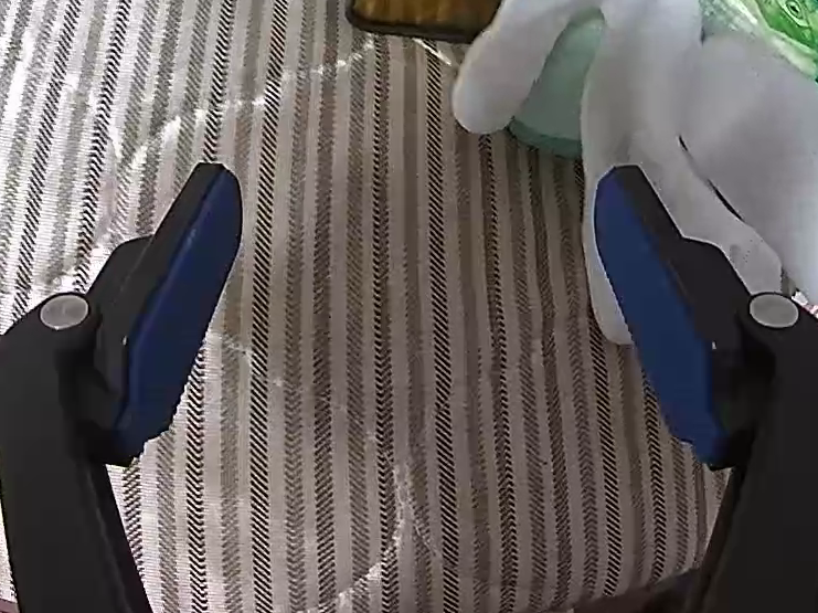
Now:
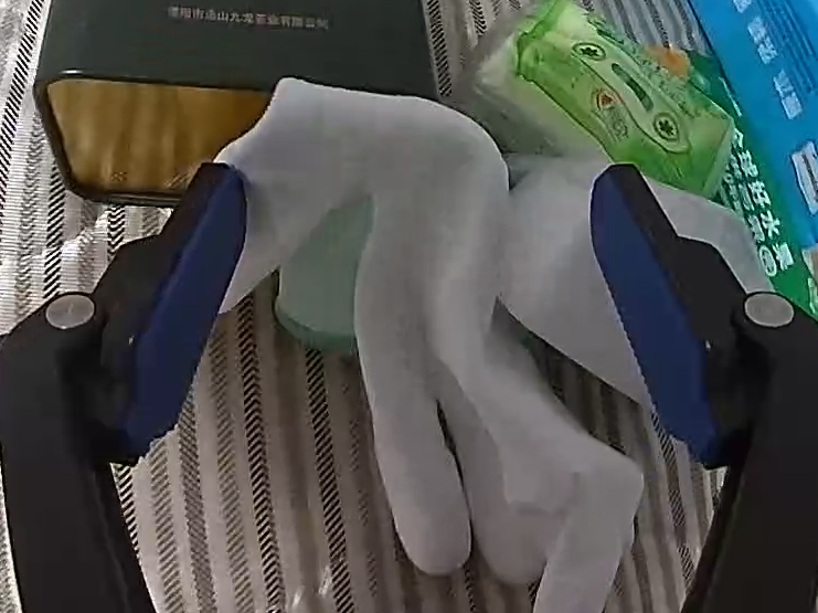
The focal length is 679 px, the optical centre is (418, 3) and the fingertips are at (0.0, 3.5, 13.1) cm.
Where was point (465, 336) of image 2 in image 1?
[667, 128]
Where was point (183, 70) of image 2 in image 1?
out of view
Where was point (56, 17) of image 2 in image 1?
out of view
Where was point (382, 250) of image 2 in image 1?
[609, 58]
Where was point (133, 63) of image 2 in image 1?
out of view
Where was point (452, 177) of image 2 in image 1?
[662, 5]
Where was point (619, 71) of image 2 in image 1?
out of view
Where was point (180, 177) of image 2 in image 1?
[437, 10]
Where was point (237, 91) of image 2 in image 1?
out of view
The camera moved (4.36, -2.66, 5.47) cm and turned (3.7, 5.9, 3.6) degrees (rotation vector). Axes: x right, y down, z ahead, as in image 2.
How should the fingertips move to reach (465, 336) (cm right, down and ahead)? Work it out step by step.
In image 1: (667, 128)
Lens distortion: too large to triangulate
Estimated depth ≈ 13.0 cm
Right of the camera ≈ 1.0 cm
Down from the camera ≈ 7.0 cm
Offset = (right, down, depth) − fingertips = (1.0, 7.0, 13.0) − (0.0, 3.5, 13.1) = (1.0, 3.5, -0.1) cm
Between the fingers? no
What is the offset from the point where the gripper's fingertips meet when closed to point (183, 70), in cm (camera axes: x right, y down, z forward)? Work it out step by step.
In image 1: out of view, so can't triangulate
Estimated depth ≈ 11.5 cm
Right of the camera ≈ -4.2 cm
Down from the camera ≈ 1.2 cm
Offset = (right, down, depth) − fingertips = (-4.2, 1.2, 11.5) − (0.0, 3.5, 13.1) = (-4.2, -2.3, -1.6) cm
Between the fingers? no
